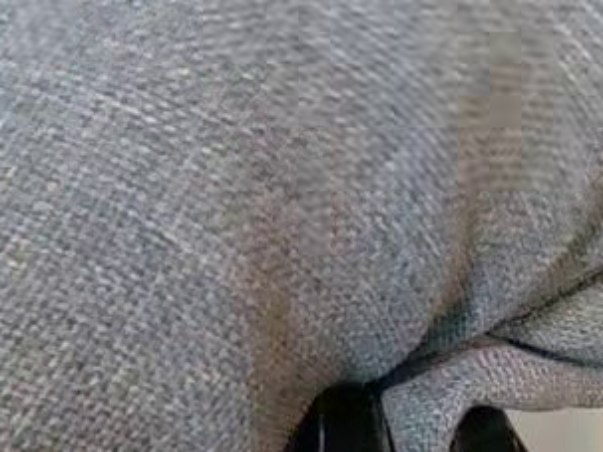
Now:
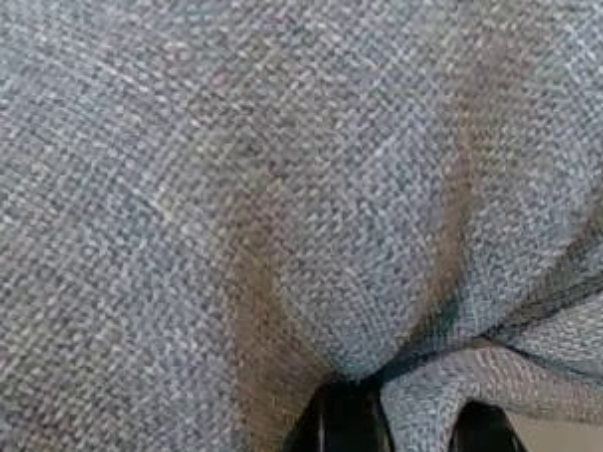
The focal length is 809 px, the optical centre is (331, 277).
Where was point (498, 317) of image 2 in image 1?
moved
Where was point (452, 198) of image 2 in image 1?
moved
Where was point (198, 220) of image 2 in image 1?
moved
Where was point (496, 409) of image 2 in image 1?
on the gripper
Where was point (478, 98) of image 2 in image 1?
moved
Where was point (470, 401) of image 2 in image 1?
on the gripper
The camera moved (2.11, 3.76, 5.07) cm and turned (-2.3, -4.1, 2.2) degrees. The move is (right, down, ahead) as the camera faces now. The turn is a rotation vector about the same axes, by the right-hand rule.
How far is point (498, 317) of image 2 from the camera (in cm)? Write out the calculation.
Match in image 1: it moved, so can't triangulate
Estimated depth ≈ 9.2 cm
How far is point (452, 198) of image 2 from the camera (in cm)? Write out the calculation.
Match in image 1: it moved, so can't triangulate
Estimated depth ≈ 7.6 cm
